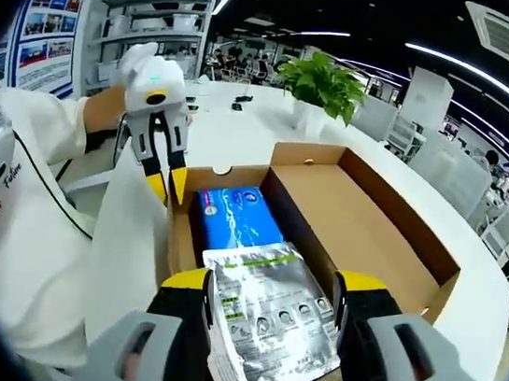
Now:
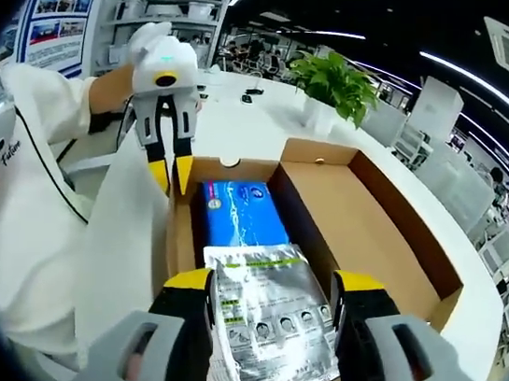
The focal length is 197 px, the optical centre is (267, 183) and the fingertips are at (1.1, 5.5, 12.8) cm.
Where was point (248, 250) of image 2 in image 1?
[245, 250]
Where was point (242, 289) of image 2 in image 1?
[241, 286]
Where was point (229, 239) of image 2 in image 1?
[226, 242]
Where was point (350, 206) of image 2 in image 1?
[341, 203]
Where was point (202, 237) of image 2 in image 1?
[201, 242]
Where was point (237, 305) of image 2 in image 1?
[237, 302]
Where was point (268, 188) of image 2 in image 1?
[261, 191]
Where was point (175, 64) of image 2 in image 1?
[163, 83]
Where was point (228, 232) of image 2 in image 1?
[225, 236]
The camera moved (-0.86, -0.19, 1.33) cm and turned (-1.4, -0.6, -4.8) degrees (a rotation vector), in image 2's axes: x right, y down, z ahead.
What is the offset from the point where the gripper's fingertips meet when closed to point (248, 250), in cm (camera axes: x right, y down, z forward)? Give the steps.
In image 1: (245, 250)
Lens distortion: small
Without the rotation = (245, 250) rotated by (1.4, 0.6, 4.8) degrees = (242, 243)
Disparity in y = 243 - 250 = -7 px, too small to triangulate
Depth ≈ 19.5 cm
Right of the camera ≈ -2.0 cm
Down from the camera ≈ 6.9 cm
From the fingertips = (right, down, depth) - fingertips = (-2.0, 6.9, 19.5) - (1.1, 5.5, 12.8) = (-3.1, 1.4, 6.7) cm
Is that point where the fingertips would close? no
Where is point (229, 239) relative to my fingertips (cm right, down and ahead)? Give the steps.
In image 1: (226, 242)
Lens distortion: small
Without the rotation = (226, 242) rotated by (1.4, 0.6, 4.8) degrees = (224, 233)
Disparity in y = 233 - 239 = -6 px, too small to triangulate
Depth ≈ 20.1 cm
Right of the camera ≈ -4.1 cm
Down from the camera ≈ 6.0 cm
From the fingertips = (right, down, depth) - fingertips = (-4.1, 6.0, 20.1) - (1.1, 5.5, 12.8) = (-5.2, 0.5, 7.3) cm
Is that point where the fingertips would close? no
